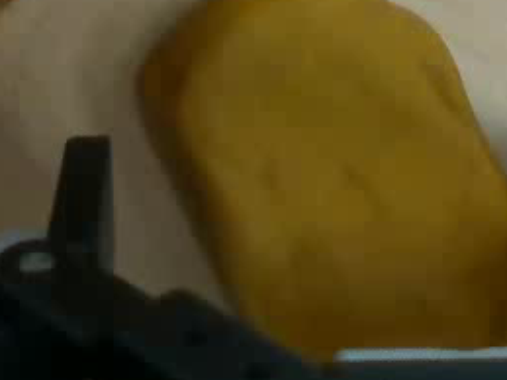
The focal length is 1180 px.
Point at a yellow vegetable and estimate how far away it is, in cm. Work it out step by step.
Location: (361, 218)
Edges: (214, 257), (475, 116)
Size in pixels = √((475 - 214)² + (257 - 116)²) = 297 px
True size ≈ 4.8 cm
Depth = focal length × true size / size in pixels = 1180 × 4.8 / 297 = 19.1 cm
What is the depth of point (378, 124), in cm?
18.7
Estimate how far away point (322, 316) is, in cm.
17.8
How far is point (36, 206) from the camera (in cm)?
23.6
